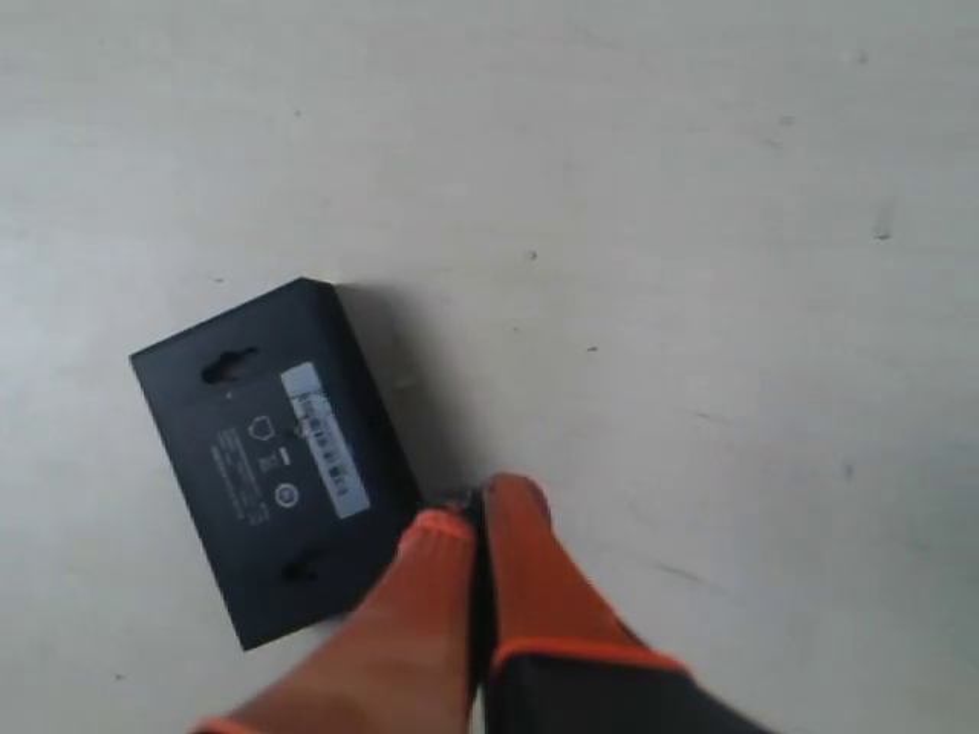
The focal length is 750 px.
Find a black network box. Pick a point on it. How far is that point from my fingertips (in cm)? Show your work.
Where the fingertips would meet: at (483, 535), depth: about 12.0 cm
Black network box: at (297, 482), depth: about 19.1 cm
Forward = object depth - fingertip depth = 19.1 - 12.0 = 7.1 cm
Right of the fingertips: about -4.7 cm
Down from the fingertips: about 0.5 cm
Total distance = sqrt(forward^2 + right^2 + down^2) = sqrt(7.1^2 + (-4.7)^2 + 0.5^2) = 8.5 cm
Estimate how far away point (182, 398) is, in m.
0.196
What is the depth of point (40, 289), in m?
0.229
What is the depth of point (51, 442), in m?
0.227
